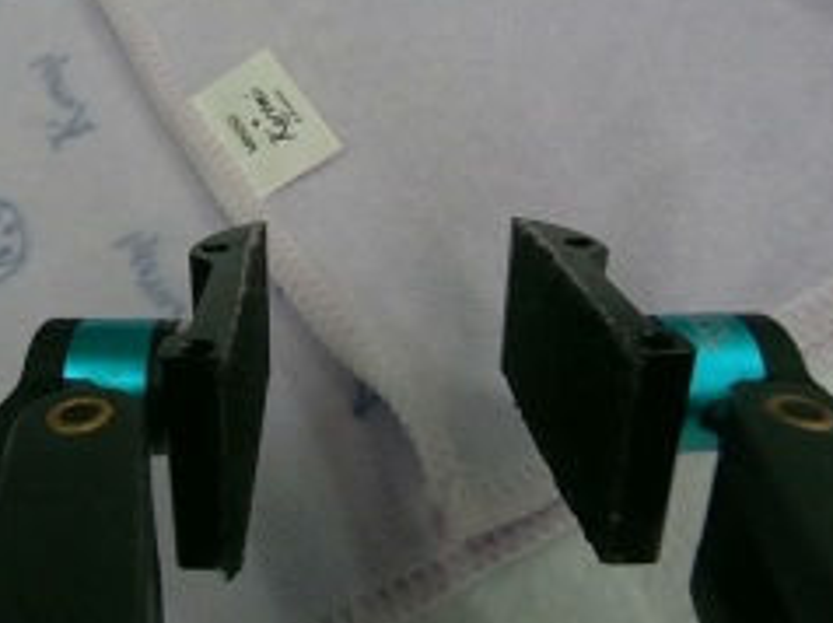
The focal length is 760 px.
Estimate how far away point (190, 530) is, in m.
0.076
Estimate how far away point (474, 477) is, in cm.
12.5
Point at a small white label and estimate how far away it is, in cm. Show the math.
Pixel: (264, 124)
Edge pixels: (223, 153), (303, 97)
Size in the image = sqrt((303 - 223)^2 + (153 - 97)^2) = 98 px
Real size ≈ 2.2 cm
Distance = focal length * real size / size in the image = 760 * 2.2 / 98 = 17.1 cm
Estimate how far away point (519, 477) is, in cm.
12.4
